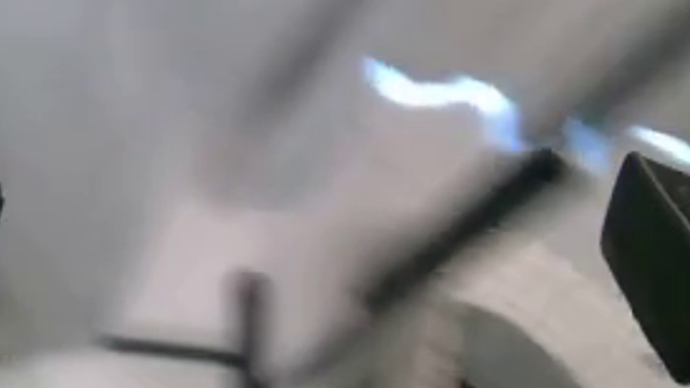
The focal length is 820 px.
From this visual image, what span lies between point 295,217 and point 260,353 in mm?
237

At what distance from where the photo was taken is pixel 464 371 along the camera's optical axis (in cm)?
112.0

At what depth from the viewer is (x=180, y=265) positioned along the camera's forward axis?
4.009ft

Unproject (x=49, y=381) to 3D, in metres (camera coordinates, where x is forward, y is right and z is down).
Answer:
(1.069, -0.402, 0.254)

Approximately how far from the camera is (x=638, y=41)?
4.592ft

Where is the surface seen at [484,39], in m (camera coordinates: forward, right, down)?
(1.427, 0.230, -0.263)

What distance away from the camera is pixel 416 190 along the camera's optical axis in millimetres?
1457

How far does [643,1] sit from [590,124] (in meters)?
0.362

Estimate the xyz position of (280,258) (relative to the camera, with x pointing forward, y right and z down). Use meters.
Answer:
(1.293, -0.105, 0.100)

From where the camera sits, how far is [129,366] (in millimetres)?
1125

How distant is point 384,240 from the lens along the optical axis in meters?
1.383

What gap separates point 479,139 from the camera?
61.73 inches

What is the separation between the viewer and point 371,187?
4.660 ft

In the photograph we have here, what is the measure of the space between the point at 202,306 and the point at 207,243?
0.104 meters

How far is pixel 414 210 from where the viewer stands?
56.46 inches
